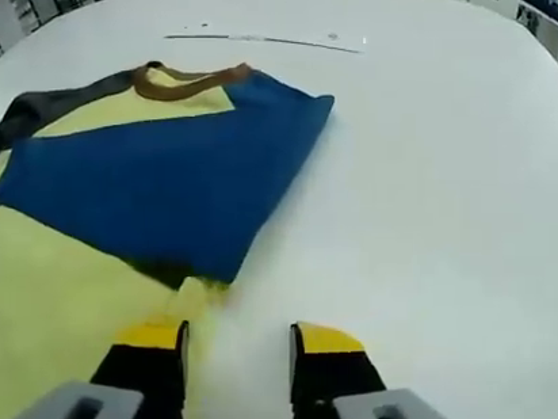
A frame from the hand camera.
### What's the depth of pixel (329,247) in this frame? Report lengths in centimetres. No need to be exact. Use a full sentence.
The estimated depth of pixel (329,247) from the camera is 15 centimetres.

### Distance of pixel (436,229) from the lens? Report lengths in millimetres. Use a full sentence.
Pixel (436,229) has a depth from the camera of 151 millimetres.

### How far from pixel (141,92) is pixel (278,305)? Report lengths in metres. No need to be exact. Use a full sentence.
Going straight from pixel (278,305) to pixel (141,92) covers 0.25 metres.

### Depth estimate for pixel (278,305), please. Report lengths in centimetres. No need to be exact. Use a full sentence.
The estimated depth of pixel (278,305) from the camera is 13 centimetres.

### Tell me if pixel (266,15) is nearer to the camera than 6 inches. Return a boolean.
False

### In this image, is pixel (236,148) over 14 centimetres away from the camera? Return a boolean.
True

